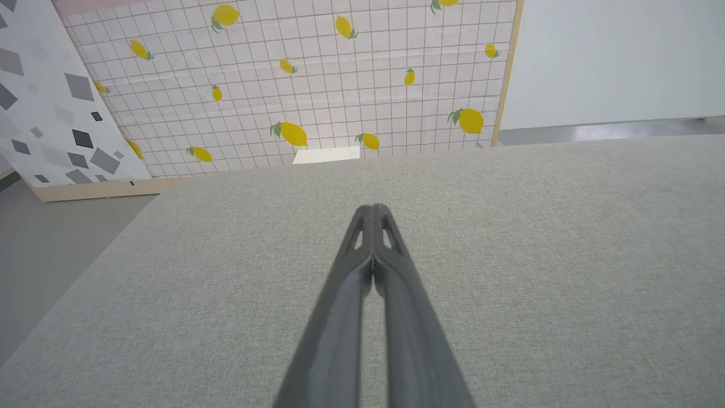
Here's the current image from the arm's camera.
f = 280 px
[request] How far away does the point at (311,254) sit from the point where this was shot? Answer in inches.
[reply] 10.6 inches
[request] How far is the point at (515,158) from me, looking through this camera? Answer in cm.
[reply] 39.2 centimetres
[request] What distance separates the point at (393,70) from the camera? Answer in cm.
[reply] 80.8 centimetres
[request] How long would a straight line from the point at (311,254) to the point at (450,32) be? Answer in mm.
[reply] 757 millimetres
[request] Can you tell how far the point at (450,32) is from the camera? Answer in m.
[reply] 0.749 metres
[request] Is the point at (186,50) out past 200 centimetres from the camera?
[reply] no
